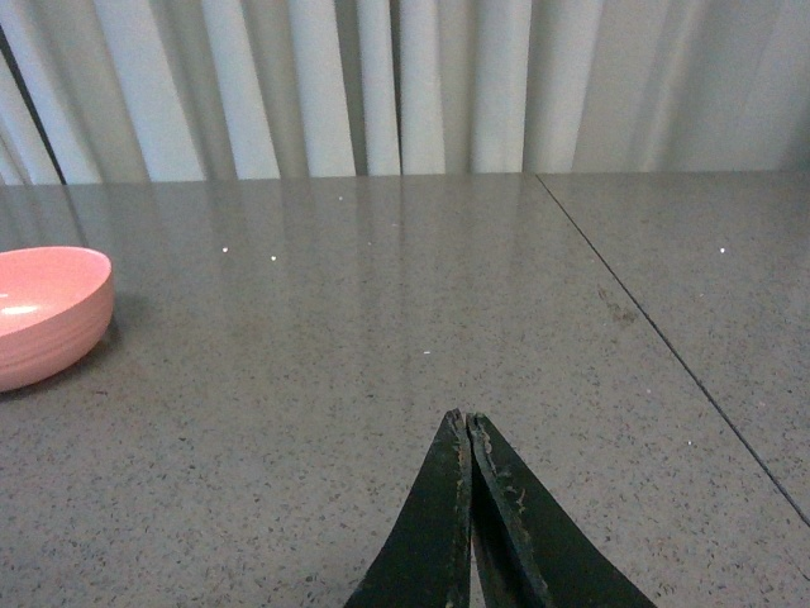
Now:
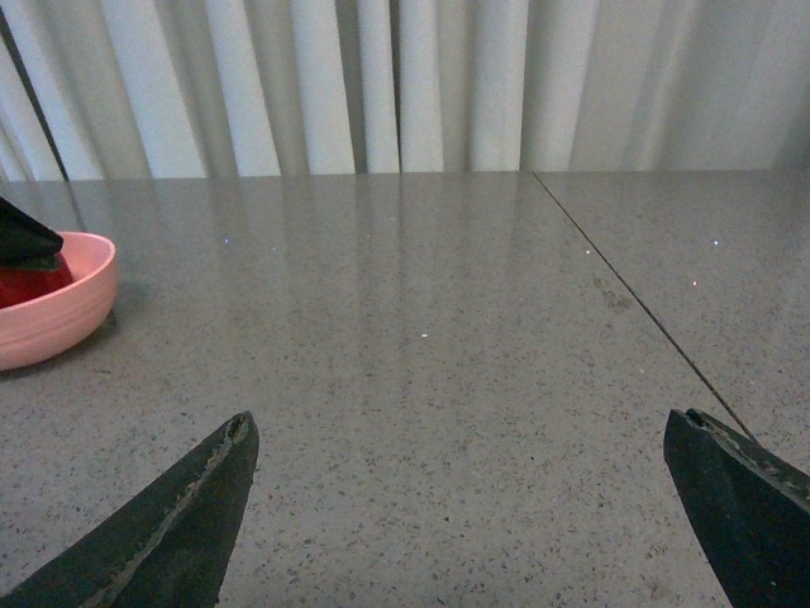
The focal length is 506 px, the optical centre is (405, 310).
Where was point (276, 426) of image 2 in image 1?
[276, 452]
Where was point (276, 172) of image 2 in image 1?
[275, 175]
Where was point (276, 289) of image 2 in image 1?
[276, 302]
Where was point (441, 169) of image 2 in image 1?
[442, 171]
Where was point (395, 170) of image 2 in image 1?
[396, 172]
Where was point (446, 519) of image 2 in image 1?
hidden
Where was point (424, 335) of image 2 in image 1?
[426, 352]
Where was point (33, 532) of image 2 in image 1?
[28, 569]
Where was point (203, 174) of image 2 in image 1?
[201, 177]
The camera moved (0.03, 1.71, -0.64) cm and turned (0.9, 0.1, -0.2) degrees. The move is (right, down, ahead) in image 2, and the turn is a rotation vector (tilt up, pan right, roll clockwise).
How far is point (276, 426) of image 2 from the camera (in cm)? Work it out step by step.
Match in image 1: (276, 452)
Lens distortion: small
With the camera's turn undone = (276, 452) rotated by (-0.9, -0.1, 0.2) degrees = (274, 460)
Disparity in y = 460 - 426 = 34 px
Pixels from centre = 460 - 310 = 150 px
Depth = (focal length · move down - pixels from centre · move ahead) / disparity = (506 · 1.71 - 150 · (-0.64)) / 34 = (865.26 - (-96)) / 34 = 961.26 / 34 = 28.3 cm
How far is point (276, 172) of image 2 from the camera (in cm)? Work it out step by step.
Match in image 1: (275, 175)
Lens distortion: small
With the camera's turn undone = (275, 175) rotated by (-0.9, -0.1, 0.2) degrees = (275, 183)
Disparity in y = 183 - 172 = 11 px
Pixels from centre = 183 - 310 = -127 px
Depth = (focal length · move down - pixels from centre · move ahead) / disparity = (506 · 1.71 - (-127) · (-0.64)) / 11 = (865.26 - 81.28) / 11 = 783.98 / 11 = 71.3 cm
